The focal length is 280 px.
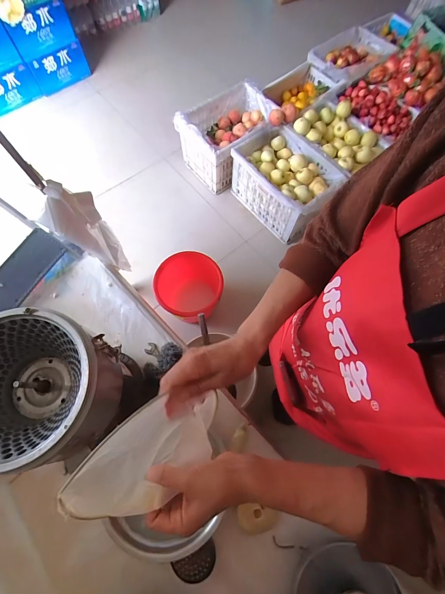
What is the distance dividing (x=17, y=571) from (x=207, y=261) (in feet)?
3.611

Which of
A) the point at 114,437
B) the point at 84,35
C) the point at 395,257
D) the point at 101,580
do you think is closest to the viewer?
the point at 395,257

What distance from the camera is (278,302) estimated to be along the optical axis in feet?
1.254

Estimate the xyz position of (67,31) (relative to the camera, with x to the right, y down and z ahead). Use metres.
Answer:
(-0.933, -1.596, 1.707)

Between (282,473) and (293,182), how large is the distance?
142.1 centimetres

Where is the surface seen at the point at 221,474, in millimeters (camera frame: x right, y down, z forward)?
(-1, 196, 314)

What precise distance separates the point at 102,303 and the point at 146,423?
0.690m

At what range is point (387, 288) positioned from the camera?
0.839ft

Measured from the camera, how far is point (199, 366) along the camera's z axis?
13.45 inches

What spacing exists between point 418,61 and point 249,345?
88.44 inches

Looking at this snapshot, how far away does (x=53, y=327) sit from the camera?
466mm

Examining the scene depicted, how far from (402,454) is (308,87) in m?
2.209

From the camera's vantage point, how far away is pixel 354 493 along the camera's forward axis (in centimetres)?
30.4

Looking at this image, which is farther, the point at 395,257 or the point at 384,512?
the point at 384,512

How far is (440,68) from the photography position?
1672mm

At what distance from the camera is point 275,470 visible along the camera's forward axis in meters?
0.325

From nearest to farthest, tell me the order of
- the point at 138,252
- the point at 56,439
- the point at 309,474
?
the point at 309,474, the point at 56,439, the point at 138,252

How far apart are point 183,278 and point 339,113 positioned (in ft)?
4.321

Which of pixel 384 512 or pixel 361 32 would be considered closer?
pixel 384 512

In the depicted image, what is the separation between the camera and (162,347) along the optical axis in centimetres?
83.9

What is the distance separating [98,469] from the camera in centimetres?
29.3

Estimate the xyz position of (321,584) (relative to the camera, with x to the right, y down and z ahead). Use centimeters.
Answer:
(22.2, 64.3, 63.5)

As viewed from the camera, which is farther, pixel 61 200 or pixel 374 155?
pixel 374 155
